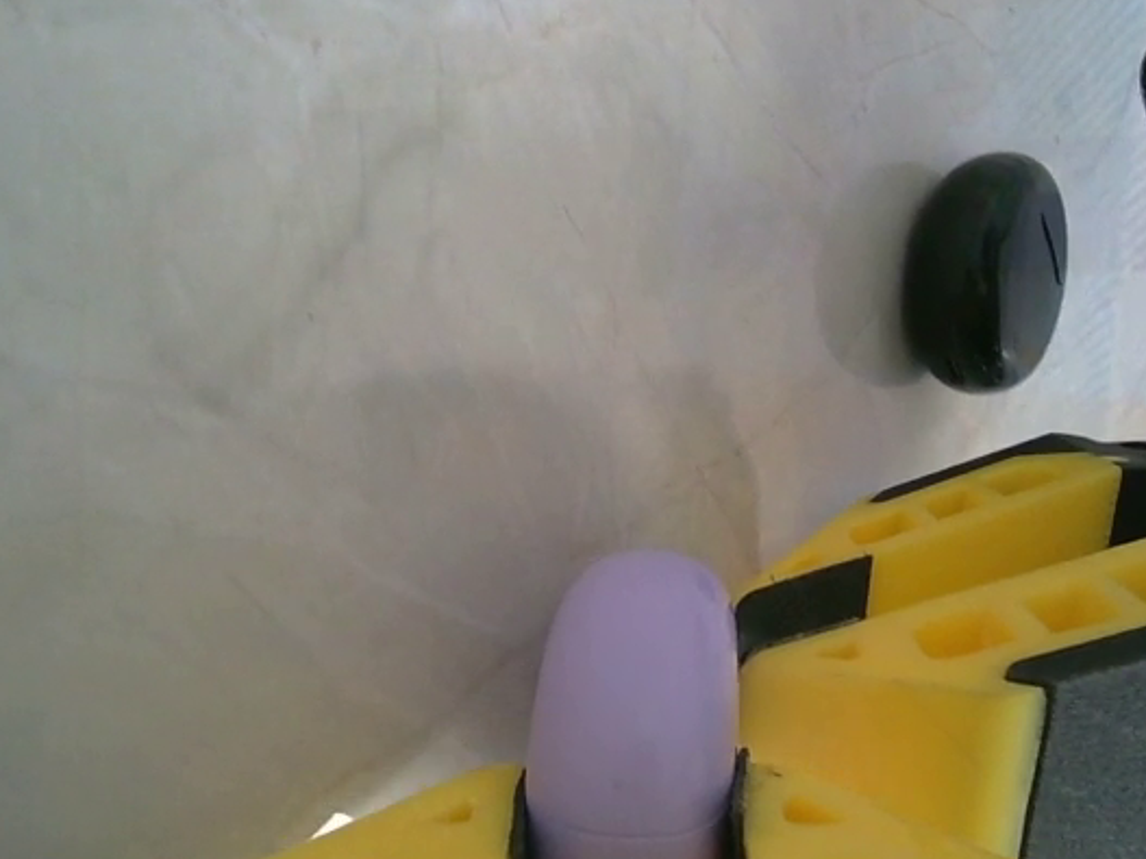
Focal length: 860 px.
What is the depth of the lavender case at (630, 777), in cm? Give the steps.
Actual size ≈ 1.9 cm
Endpoints: (524, 769), (730, 786)
Size in the image = √((730 − 524)² + (786 − 769)²) = 207 px
Depth = focal length × actual size ÷ size in the image = 860 × 1.9 ÷ 207 = 7.9 cm
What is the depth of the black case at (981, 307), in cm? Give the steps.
Actual size ≈ 4.7 cm
Endpoints: (976, 393), (991, 156)
Size in the image = √((991 − 976)² + (393 − 156)²) = 237 px
Depth = focal length × actual size ÷ size in the image = 860 × 4.7 ÷ 237 = 17.1 cm
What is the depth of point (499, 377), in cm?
10.1
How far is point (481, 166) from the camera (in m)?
0.10
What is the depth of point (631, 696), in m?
0.08
